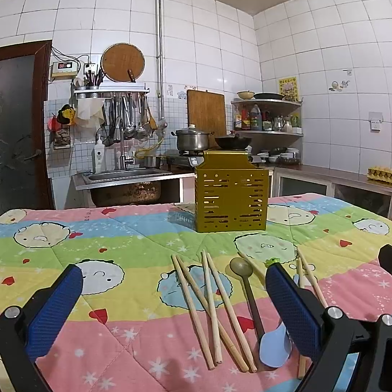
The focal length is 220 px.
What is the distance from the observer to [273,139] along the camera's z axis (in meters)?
2.38

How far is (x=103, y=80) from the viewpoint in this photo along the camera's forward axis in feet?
4.76

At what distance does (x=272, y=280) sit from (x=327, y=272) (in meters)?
0.25

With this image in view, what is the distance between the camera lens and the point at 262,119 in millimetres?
2146

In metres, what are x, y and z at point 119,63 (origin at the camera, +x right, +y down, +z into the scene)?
(-0.583, -1.071, 1.487)

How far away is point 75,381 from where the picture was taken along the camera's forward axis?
11.5 cm

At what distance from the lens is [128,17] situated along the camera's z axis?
1423mm

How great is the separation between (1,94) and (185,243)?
1.78m

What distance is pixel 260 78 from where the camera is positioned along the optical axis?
7.753ft

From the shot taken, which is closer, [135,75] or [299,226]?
[299,226]

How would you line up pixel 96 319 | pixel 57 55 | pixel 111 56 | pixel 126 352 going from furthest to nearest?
1. pixel 111 56
2. pixel 57 55
3. pixel 96 319
4. pixel 126 352

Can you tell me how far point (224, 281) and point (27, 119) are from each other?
1.72 metres

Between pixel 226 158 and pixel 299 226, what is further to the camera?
pixel 226 158

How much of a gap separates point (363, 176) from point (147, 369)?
1942 millimetres

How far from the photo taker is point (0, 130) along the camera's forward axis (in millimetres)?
1117

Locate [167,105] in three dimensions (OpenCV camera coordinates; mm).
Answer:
(-230, -784, 1805)

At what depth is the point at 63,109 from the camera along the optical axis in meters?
1.26

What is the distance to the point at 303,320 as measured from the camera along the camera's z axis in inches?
2.64

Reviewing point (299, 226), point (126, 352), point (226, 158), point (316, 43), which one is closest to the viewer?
point (126, 352)

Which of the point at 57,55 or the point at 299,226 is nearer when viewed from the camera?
the point at 299,226

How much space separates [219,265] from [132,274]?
0.422 ft

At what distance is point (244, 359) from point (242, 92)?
2.28m

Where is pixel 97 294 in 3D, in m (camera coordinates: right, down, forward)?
(-0.121, 0.123, 0.238)
